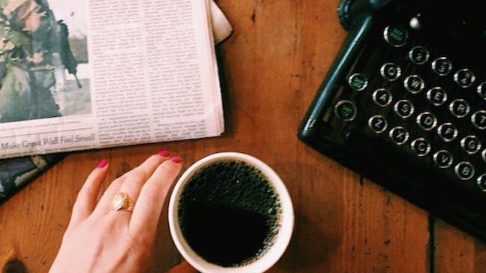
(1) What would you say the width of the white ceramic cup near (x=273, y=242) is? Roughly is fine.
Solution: 4in.
